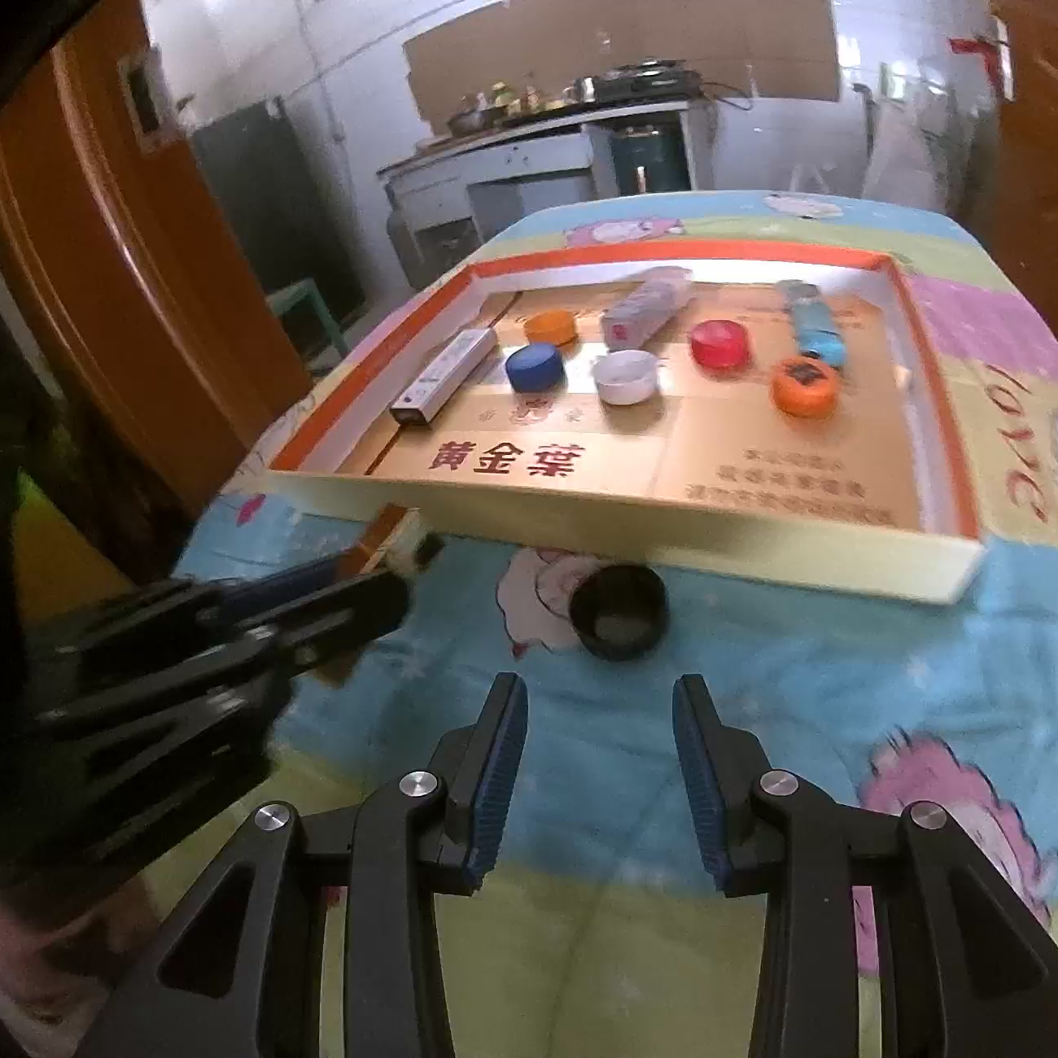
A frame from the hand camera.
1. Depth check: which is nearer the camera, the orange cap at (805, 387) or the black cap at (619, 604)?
the black cap
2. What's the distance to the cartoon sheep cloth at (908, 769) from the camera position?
~11 centimeters
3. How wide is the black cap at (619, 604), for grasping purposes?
~3 centimeters
